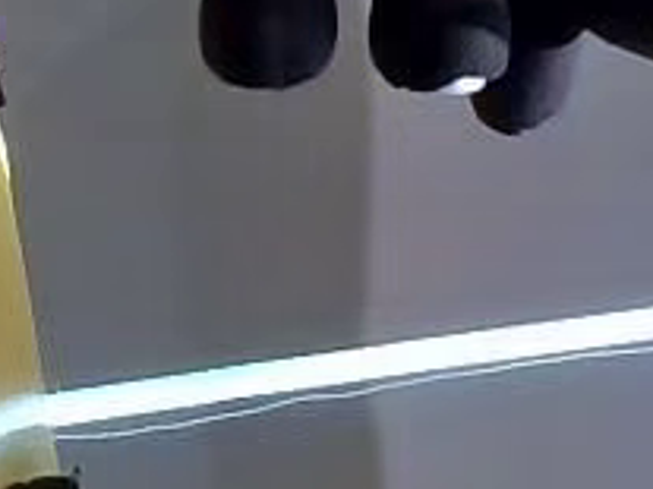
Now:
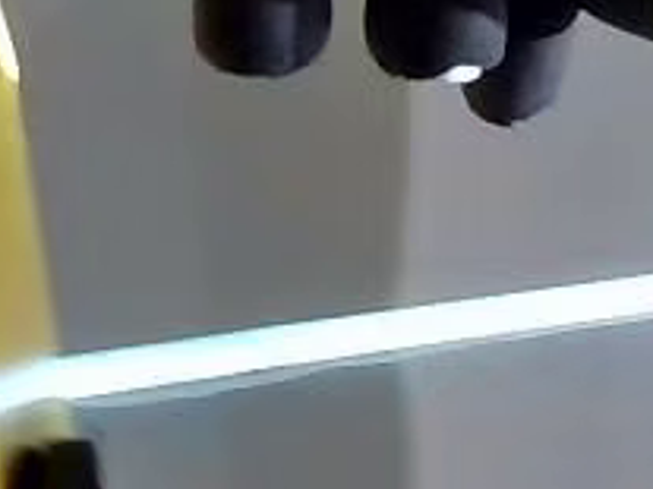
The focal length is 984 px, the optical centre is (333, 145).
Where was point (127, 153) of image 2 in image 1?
[115, 210]
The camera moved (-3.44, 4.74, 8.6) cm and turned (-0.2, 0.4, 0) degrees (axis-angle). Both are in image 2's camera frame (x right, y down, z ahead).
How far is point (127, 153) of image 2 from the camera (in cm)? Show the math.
In image 1: (115, 210)
Lens distortion: small
Corrected for the turn = (115, 210) rotated by (0.2, -0.4, 0) degrees = (108, 207)
Parallax in y = 207 − 153 = 54 px
Pixels from centre = 207 − 145 = 62 px
Depth = (focal length × move down − pixels from centre × move ahead) / parallax = (984 × 4.74 − 62 × 8.6) / 54 = (4664.16 − 533.2) / 54 = 4130.96 / 54 = 76.5 cm
